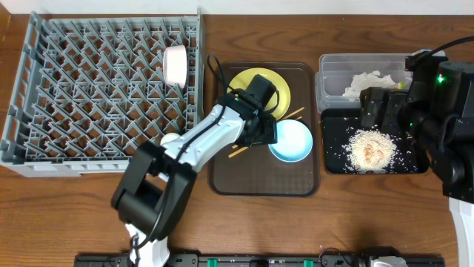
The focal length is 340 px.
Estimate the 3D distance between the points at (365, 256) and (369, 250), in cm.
1.9
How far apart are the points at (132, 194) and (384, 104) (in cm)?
40.4
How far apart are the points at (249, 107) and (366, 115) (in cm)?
20.9
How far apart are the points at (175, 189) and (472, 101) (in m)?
0.380
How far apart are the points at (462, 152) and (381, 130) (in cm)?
16.6
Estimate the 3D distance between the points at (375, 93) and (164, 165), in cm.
34.4
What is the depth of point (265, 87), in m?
0.693
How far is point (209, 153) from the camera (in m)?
0.548
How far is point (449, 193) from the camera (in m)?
0.403
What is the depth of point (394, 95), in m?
0.513
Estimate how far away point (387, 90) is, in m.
0.528
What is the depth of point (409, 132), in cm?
49.9
